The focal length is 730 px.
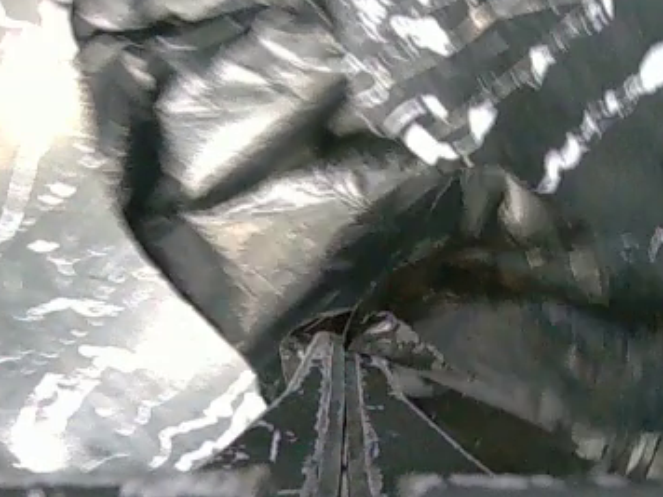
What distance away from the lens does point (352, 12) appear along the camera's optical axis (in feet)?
1.014

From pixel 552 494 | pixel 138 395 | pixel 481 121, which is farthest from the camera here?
pixel 138 395

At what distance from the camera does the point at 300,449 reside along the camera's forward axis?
0.296ft

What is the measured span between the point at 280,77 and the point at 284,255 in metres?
0.080

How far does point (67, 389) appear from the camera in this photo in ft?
1.197

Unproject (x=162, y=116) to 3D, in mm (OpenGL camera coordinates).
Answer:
(-75, 59, -328)

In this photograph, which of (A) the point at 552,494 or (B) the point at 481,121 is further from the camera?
(B) the point at 481,121

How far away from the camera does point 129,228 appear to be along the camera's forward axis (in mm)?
342

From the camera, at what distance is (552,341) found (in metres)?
0.325

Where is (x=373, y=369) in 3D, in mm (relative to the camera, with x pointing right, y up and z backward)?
(7, -20, -120)

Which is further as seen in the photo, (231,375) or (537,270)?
(231,375)

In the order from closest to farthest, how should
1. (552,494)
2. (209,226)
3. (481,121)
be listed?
(552,494) → (481,121) → (209,226)

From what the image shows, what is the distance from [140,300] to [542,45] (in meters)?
0.215

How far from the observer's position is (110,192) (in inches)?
13.34

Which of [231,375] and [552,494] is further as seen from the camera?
[231,375]

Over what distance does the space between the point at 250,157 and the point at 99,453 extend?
171mm

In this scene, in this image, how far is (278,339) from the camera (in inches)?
13.62

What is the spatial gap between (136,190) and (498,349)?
0.179 meters

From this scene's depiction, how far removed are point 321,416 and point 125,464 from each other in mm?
298

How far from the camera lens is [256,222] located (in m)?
0.334

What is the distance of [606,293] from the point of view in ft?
1.057

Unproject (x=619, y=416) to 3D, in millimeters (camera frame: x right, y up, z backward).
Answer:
(131, -76, -325)

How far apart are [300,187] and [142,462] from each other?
0.537 feet
